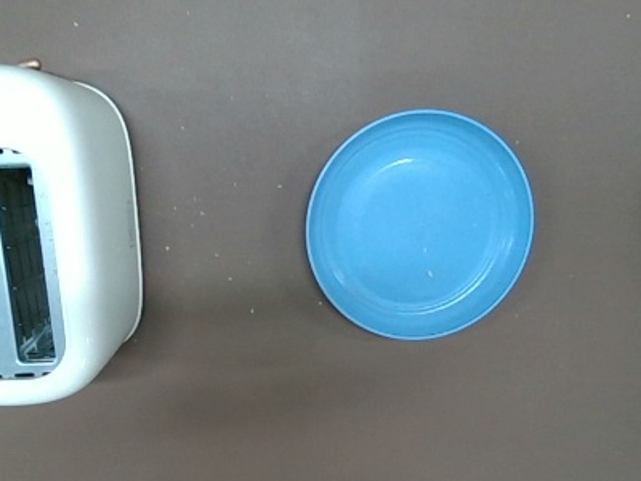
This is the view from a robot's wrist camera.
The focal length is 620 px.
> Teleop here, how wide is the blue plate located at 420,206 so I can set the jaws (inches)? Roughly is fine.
8 inches
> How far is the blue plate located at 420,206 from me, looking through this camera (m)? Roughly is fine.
0.55 metres
